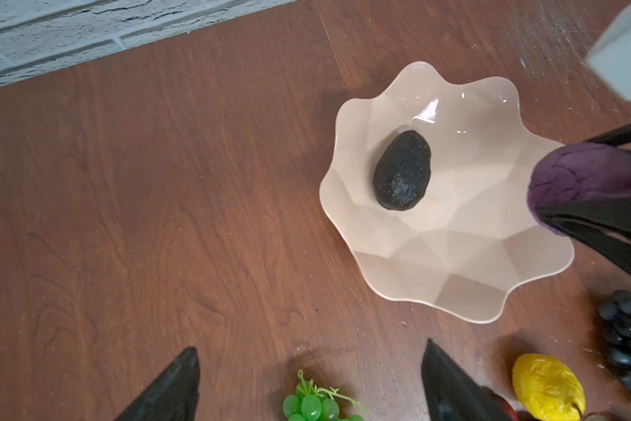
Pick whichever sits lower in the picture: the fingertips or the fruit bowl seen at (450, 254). the fingertips
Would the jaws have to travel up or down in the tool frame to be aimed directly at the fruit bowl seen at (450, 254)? down
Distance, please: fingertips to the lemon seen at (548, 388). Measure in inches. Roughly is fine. 11 in
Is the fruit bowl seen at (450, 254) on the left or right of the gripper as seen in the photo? right
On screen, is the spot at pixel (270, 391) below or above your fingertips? below
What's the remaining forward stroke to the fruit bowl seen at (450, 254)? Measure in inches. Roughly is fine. 7 in
